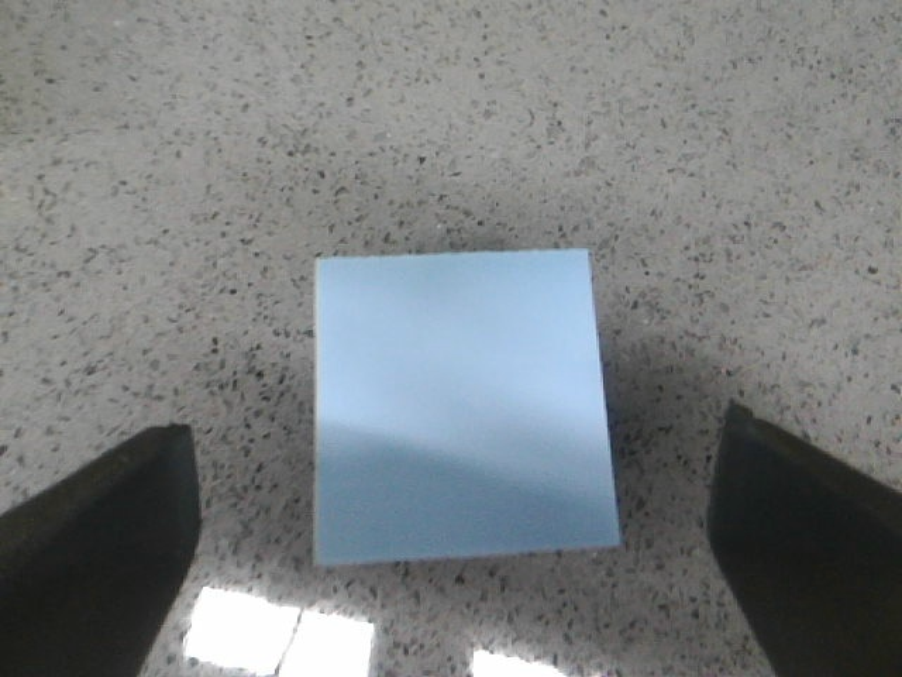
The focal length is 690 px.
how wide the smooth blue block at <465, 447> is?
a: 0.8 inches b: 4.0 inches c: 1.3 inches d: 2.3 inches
d: 2.3 inches
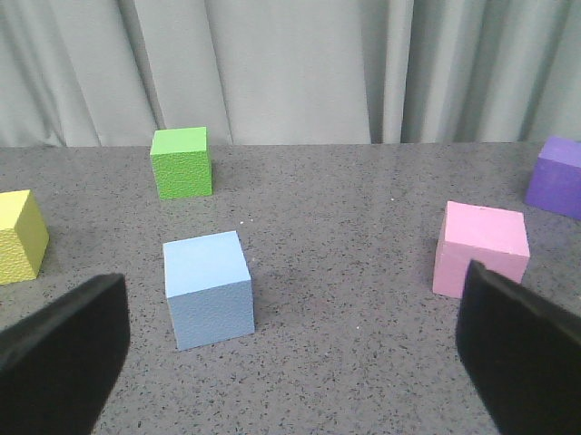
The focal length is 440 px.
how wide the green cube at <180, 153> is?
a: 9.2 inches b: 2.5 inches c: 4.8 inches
b: 2.5 inches
